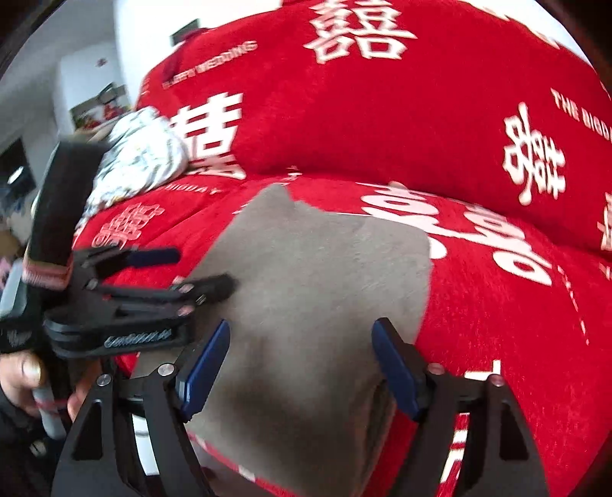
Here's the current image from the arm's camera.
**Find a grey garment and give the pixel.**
(x=318, y=275)

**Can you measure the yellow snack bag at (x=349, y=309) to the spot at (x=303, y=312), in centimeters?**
Not found

